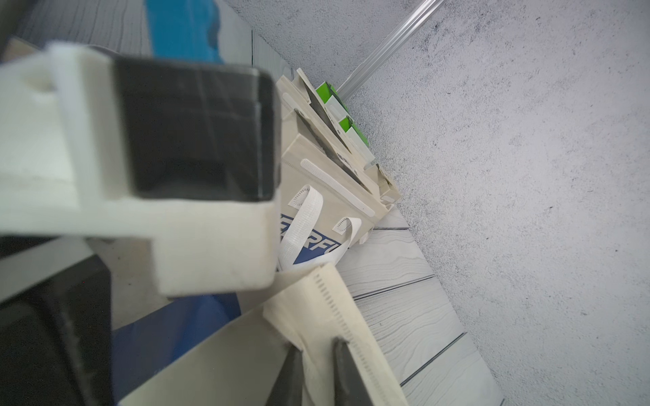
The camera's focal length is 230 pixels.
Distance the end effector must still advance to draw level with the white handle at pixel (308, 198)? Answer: 16.9 centimetres
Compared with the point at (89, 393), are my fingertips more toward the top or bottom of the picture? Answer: top
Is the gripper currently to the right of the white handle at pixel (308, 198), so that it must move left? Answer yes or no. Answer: yes
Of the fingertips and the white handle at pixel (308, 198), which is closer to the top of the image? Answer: the white handle at pixel (308, 198)
